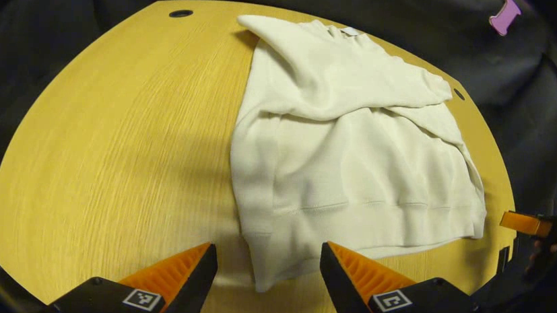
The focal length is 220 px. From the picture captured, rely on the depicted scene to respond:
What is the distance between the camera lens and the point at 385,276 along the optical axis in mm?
88

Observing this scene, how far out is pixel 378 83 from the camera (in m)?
0.28

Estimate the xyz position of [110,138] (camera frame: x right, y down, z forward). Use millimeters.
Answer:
(-161, -20, 160)

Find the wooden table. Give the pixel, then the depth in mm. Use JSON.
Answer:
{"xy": [114, 149], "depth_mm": 156}

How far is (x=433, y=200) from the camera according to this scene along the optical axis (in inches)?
7.97

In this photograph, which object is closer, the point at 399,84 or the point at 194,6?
the point at 399,84

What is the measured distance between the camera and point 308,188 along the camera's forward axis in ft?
0.57

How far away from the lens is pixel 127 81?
199mm

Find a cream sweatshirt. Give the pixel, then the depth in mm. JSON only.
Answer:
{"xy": [343, 143], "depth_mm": 201}

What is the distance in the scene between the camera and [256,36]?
0.30m

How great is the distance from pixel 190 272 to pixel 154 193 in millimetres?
84

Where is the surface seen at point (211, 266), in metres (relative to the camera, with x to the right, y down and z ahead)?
(-0.043, 0.081, 0.118)

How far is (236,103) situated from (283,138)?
6.6 centimetres

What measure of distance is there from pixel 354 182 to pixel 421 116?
0.630 feet

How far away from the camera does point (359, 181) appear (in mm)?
189

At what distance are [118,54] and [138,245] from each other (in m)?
0.31

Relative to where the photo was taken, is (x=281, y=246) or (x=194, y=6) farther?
(x=194, y=6)

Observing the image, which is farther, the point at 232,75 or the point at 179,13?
the point at 179,13

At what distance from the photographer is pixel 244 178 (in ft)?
0.55
